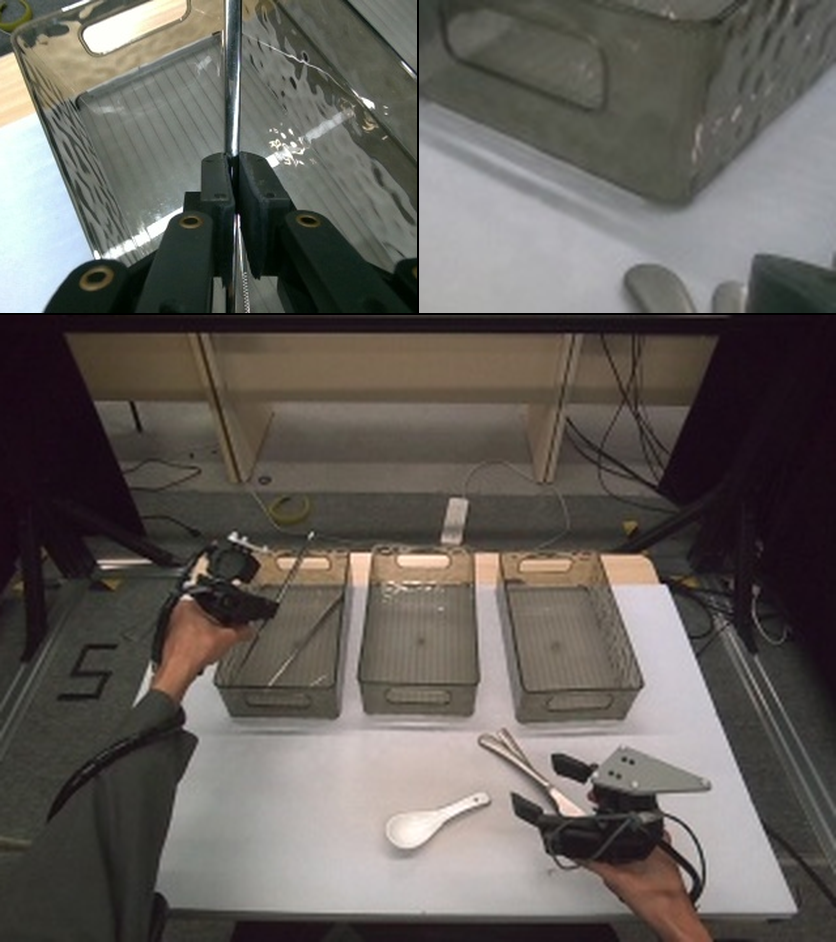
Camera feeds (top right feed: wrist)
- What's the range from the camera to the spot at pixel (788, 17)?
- 28.9 centimeters, roughly.
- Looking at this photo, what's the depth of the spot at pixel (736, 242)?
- The camera is 27.1 centimeters from the spot at pixel (736, 242).
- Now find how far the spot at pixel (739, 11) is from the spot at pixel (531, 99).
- approx 8.7 centimeters
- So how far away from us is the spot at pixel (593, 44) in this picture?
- The camera is 25.7 centimeters from the spot at pixel (593, 44).
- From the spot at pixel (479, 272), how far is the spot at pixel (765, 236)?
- 10.4 centimeters
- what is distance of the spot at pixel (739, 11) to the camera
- Maybe 24.9 centimeters.
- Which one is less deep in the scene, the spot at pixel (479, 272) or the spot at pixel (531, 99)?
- The spot at pixel (479, 272) is closer to the camera.
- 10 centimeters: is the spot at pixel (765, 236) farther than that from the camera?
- yes
